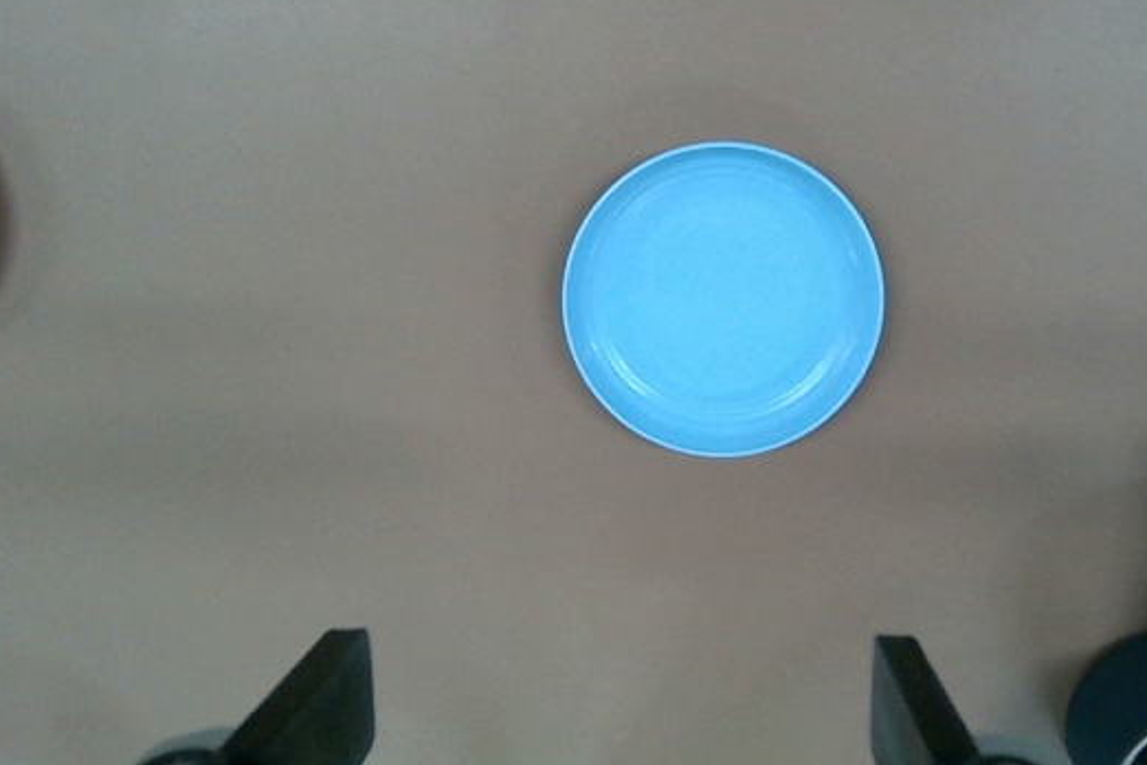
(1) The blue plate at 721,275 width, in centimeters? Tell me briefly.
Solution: From the image, the width of the blue plate at 721,275 is estimated at 19.8 centimeters.
